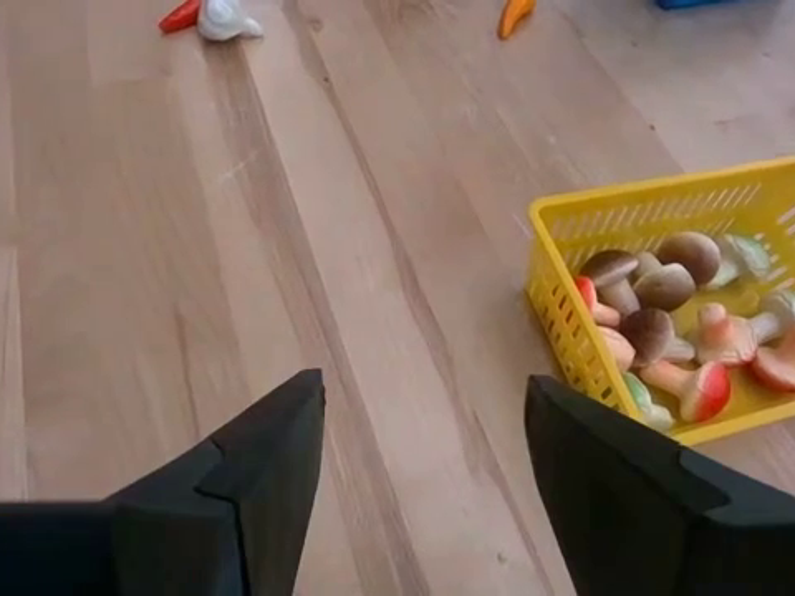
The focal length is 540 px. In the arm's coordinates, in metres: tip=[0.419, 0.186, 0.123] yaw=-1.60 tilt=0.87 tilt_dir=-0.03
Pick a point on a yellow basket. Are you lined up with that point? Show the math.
Yellow basket: at (772, 201)
Where the gripper would land if lowered vertically: (404, 500)
Gap right in the image ~ 0.187 m
Gap up in the image ~ 0.140 m
Image right, in the arm's axes = (cos(yaw), sin(yaw)) = (cos(-1.60), sin(-1.60)) = (-0.029, -1.000)
Image up, in the arm's axes = (-sin(yaw), cos(yaw)) = (1.000, -0.029)
Move = gap right * image right + gap up * image up = 0.187 * (-0.029, -1.000) + 0.140 * (1.000, -0.029) = (0.135, -0.191) m
Target = tip + move = (0.419, 0.186) + (0.135, -0.191) = (0.554, -0.005) m
Distance to move = sqrt(0.135**2 + (-0.191)**2) = 0.234 m
Lined up (within 0.02 m)? 0.234 >= 0.02, so no
